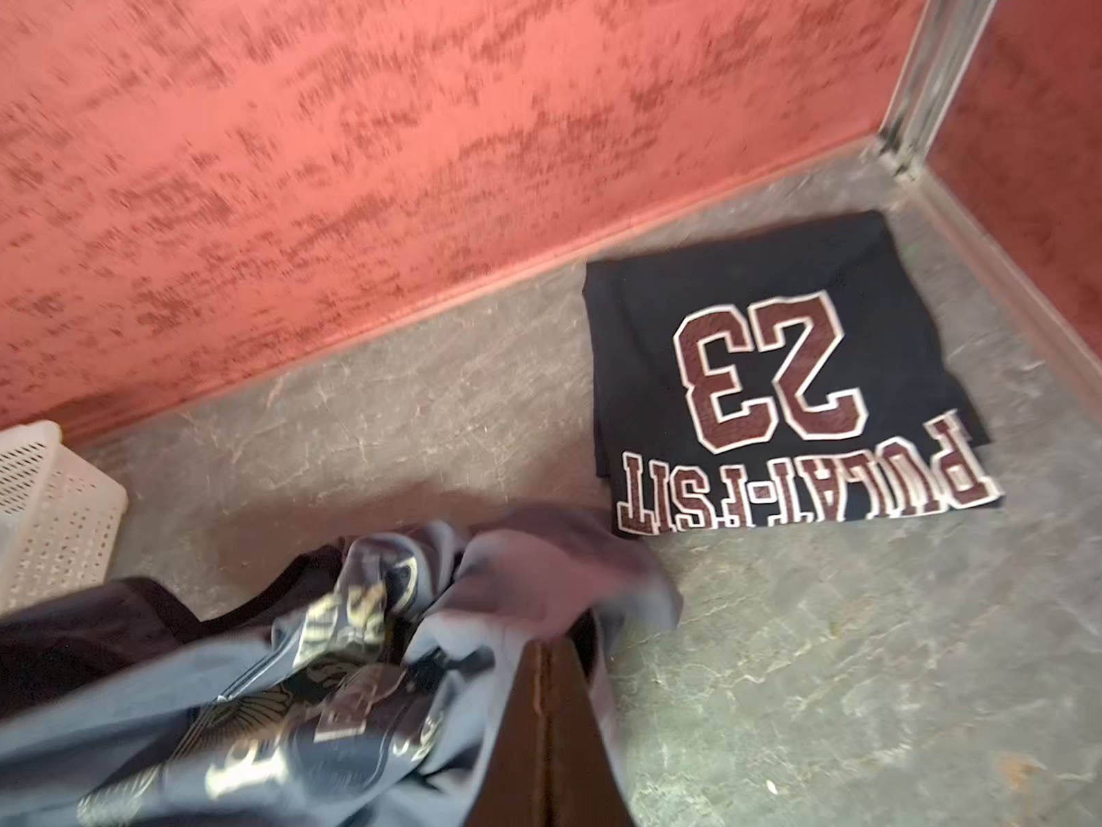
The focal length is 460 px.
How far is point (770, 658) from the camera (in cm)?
31.2
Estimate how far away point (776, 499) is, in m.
0.32
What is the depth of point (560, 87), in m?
0.38
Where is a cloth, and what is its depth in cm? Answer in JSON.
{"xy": [780, 403], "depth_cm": 34.7}
